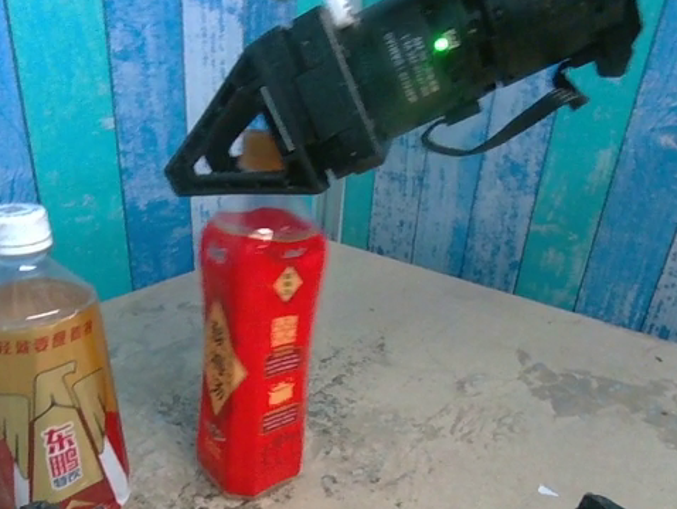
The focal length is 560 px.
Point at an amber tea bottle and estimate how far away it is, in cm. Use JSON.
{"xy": [40, 400], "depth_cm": 26.6}
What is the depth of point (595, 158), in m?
0.65
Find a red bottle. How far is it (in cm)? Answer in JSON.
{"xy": [262, 350], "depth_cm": 30.7}
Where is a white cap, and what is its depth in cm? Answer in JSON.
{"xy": [12, 227], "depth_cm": 24.5}
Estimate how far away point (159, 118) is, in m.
0.61
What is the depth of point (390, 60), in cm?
22.9
